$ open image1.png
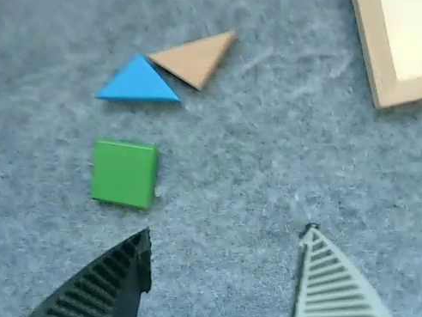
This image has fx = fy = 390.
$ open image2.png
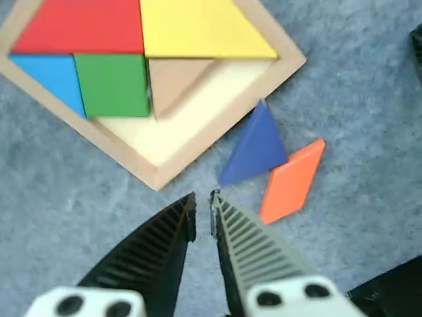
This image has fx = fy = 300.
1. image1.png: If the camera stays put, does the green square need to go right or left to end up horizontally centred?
right
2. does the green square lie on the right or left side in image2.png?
left
